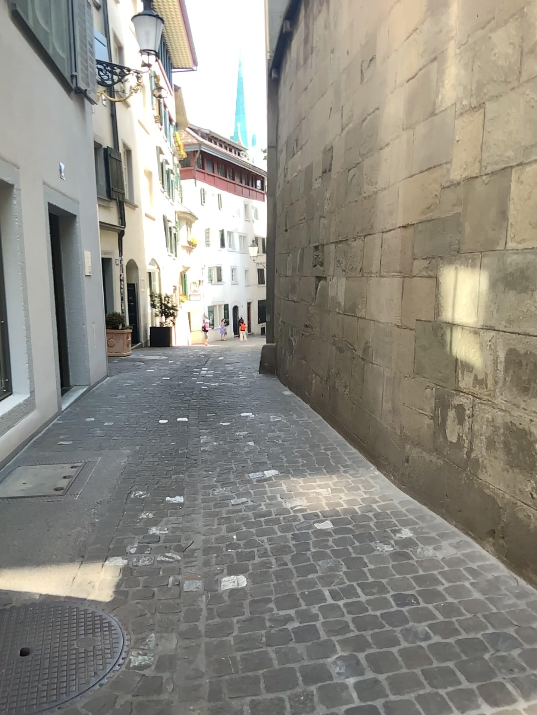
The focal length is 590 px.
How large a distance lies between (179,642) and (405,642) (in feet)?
2.71

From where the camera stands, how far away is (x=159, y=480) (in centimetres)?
395

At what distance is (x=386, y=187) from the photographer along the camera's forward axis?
3842 millimetres

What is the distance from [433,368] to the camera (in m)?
3.21

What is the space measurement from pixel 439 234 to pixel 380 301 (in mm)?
880

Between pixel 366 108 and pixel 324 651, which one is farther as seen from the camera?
pixel 366 108

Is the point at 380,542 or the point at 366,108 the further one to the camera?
the point at 366,108

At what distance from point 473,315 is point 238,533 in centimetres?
162

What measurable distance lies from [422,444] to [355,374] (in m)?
1.24

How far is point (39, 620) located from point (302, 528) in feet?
4.36

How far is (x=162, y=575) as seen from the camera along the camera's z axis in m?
2.69

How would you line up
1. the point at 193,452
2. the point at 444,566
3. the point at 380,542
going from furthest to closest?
the point at 193,452, the point at 380,542, the point at 444,566

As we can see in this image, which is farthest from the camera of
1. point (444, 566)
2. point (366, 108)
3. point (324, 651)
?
point (366, 108)

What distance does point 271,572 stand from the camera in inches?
105

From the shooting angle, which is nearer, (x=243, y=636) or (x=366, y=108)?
(x=243, y=636)

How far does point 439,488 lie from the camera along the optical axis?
317 centimetres

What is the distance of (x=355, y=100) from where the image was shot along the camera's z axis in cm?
460

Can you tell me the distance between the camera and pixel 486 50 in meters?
2.68

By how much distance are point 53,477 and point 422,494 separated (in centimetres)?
238

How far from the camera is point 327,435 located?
489 centimetres

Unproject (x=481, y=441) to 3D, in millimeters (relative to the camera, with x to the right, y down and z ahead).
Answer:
(996, 405, 2797)

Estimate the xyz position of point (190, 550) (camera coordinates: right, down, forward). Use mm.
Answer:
(-392, 963, 2930)

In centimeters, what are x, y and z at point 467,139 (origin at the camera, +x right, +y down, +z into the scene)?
(94, -103, 284)
